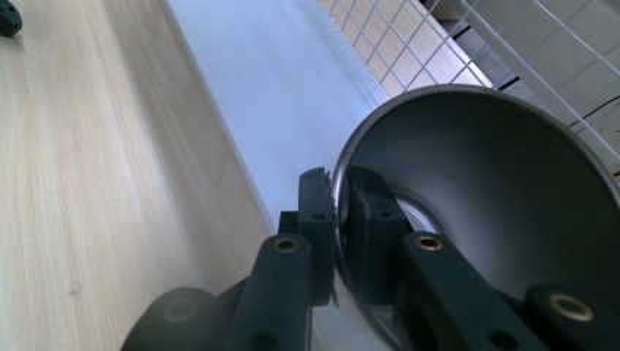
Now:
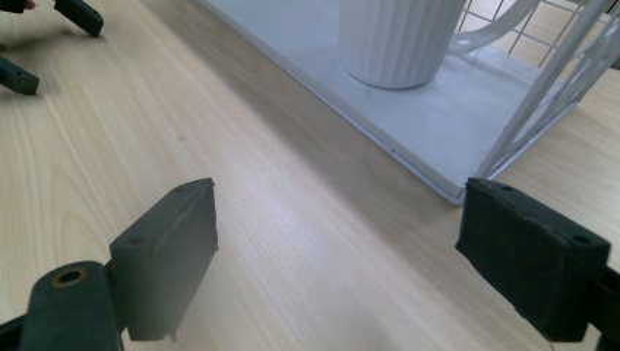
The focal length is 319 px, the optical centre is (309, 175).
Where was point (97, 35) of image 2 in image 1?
[10, 36]
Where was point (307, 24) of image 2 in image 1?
[301, 129]
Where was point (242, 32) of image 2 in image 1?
[216, 110]
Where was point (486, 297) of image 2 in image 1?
out of view
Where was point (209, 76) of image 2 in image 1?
[152, 172]
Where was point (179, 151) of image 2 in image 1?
[64, 315]
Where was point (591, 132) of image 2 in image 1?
out of view
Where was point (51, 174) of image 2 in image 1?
out of view
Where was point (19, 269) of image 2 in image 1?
out of view
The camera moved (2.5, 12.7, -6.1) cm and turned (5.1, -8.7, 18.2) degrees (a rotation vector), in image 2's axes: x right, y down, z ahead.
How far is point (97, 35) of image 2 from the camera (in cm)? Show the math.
In image 1: (10, 36)
Lens distortion: small
Corrected for the turn = (10, 36) rotated by (-5.1, 8.7, -18.2) degrees = (75, 161)
Shift in y = 161 - 35 = 126 px
Pixels from centre = 161 - 175 = -14 px
Depth = (focal length · move down - pixels from centre · move ahead) / shift = (319 · 12.7 - (-14) · (-6.1)) / 126 = (4051.3 - 85.4) / 126 = 3965.9 / 126 = 31.5 cm
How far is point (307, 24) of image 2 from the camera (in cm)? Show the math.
In image 1: (301, 129)
Lens distortion: small
Corrected for the turn = (301, 129) rotated by (-5.1, 8.7, -18.2) degrees = (339, 154)
Shift in y = 154 - 24 = 130 px
Pixels from centre = 154 - 175 = -21 px
Depth = (focal length · move down - pixels from centre · move ahead) / shift = (319 · 12.7 - (-21) · (-6.1)) / 130 = (4051.3 - 128.1) / 130 = 3923.2 / 130 = 30.2 cm
